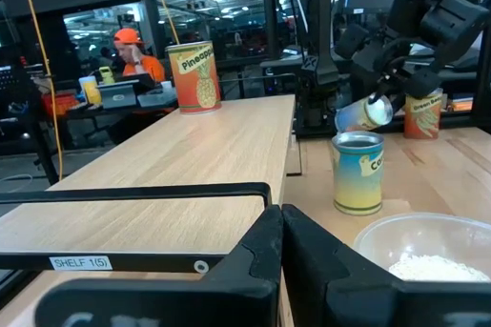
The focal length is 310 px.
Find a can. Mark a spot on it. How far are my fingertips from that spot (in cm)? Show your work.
Where the fingertips would meet: at (278, 216), depth ≈ 11.0 cm
Can: at (358, 145), depth ≈ 40.0 cm
Ahead = object depth - fingertip depth = 40.0 - 11.0 = 29.0 cm
Right of the fingertips ≈ 13.0 cm
Down from the fingertips ≈ -4.1 cm
Total distance = √(ahead² + right² + down²) = √(29.0² + 13.0² + (-4.1)²) = 32.0 cm
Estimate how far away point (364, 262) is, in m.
0.065
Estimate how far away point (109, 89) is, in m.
1.969
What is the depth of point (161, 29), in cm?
332.5
